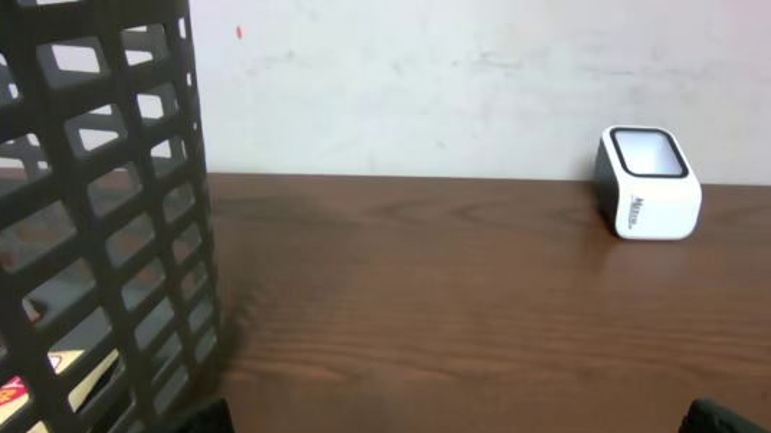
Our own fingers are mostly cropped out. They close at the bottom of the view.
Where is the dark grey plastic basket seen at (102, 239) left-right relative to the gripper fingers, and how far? 12.9 centimeters left
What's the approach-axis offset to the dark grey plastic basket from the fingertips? 8.5 centimeters
